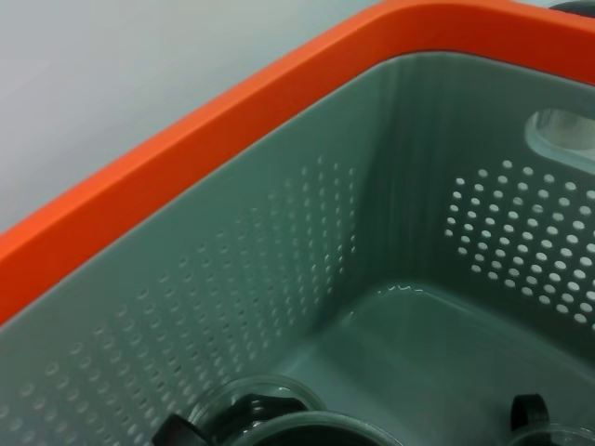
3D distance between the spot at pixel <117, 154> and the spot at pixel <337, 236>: 0.126 meters
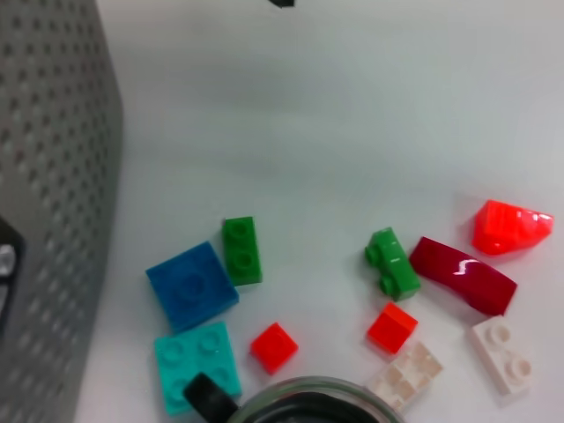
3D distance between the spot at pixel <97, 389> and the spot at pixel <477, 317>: 0.171 meters
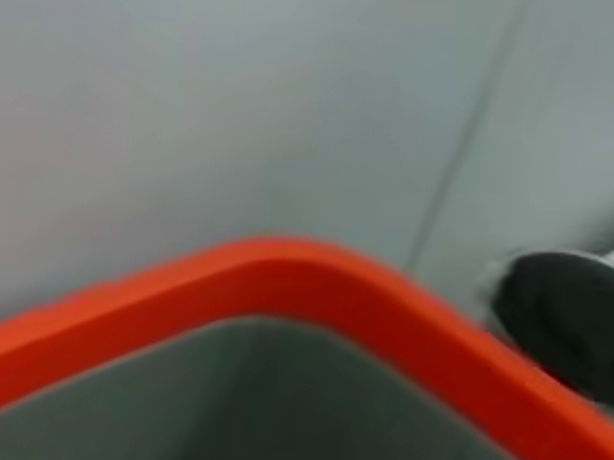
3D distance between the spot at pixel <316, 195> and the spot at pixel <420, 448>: 0.126 meters
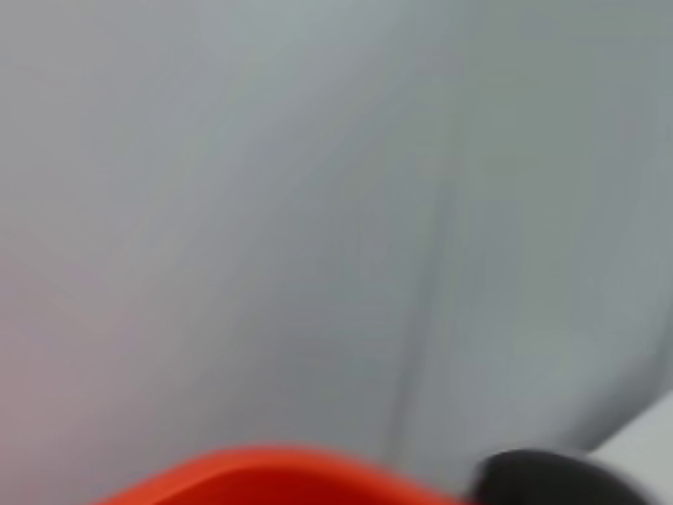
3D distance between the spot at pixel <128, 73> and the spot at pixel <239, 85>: 0.046 meters
